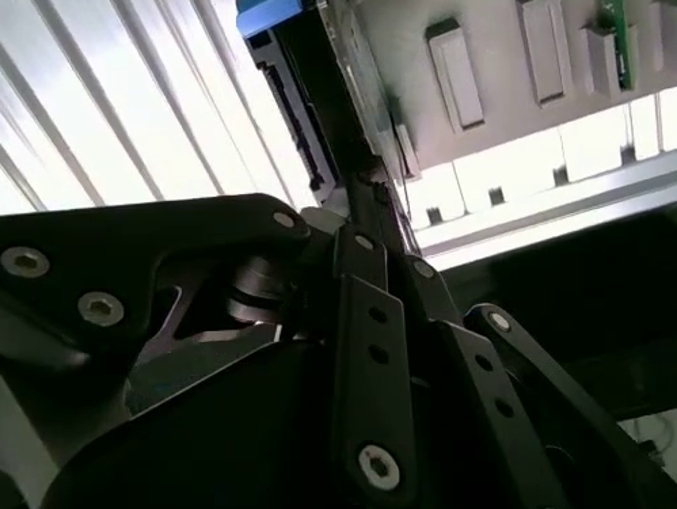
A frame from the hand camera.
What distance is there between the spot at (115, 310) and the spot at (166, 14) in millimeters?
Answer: About 253 millimetres.
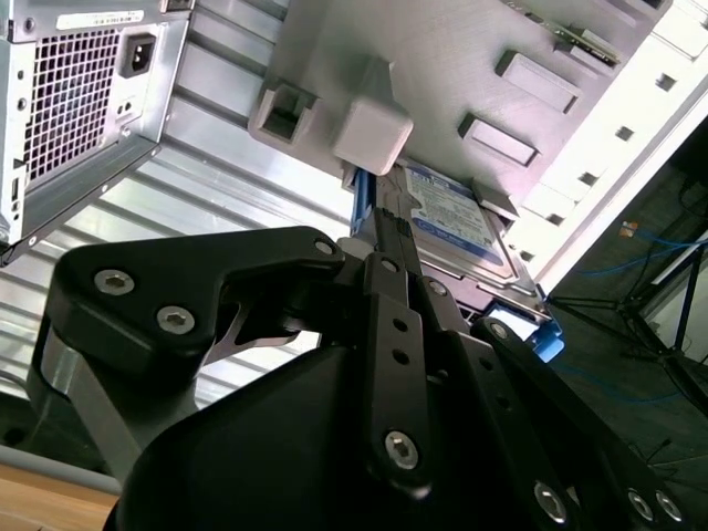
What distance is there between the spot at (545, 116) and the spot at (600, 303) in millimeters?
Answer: About 1254 millimetres.
